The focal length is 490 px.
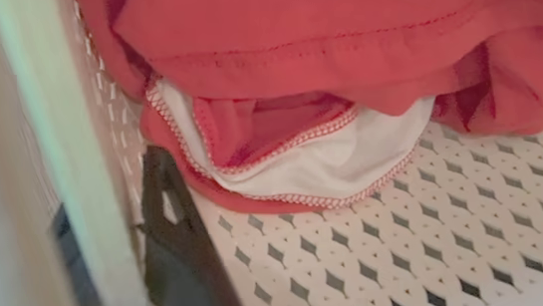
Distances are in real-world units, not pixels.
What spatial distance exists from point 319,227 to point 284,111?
0.041 meters

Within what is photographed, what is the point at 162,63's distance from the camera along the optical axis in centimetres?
13.9

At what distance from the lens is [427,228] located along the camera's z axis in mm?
179

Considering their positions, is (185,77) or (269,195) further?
(269,195)

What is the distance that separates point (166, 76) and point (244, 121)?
29mm

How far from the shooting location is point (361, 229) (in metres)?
0.176

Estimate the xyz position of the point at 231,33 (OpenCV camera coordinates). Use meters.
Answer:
(-0.011, -0.034, 0.137)

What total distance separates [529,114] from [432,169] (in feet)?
0.116

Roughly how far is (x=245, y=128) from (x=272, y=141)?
0.40 inches

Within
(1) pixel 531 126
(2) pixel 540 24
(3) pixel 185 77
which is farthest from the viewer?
(1) pixel 531 126

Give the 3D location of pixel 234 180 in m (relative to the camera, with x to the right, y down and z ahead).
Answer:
(-0.012, 0.009, 0.157)

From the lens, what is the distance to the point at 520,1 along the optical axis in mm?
156

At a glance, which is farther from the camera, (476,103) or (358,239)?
(476,103)

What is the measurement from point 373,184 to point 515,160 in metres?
0.054

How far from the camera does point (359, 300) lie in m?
0.160

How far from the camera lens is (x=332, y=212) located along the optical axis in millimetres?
179

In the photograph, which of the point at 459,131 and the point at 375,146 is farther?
the point at 459,131

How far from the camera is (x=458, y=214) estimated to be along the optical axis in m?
0.184

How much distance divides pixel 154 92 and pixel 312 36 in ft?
0.163

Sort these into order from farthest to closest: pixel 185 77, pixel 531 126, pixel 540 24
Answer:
pixel 531 126 > pixel 540 24 > pixel 185 77

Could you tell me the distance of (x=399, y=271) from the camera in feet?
0.552

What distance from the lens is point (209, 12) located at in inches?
5.21

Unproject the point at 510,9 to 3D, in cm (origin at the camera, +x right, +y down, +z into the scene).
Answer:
(6.7, -4.2, 15.7)
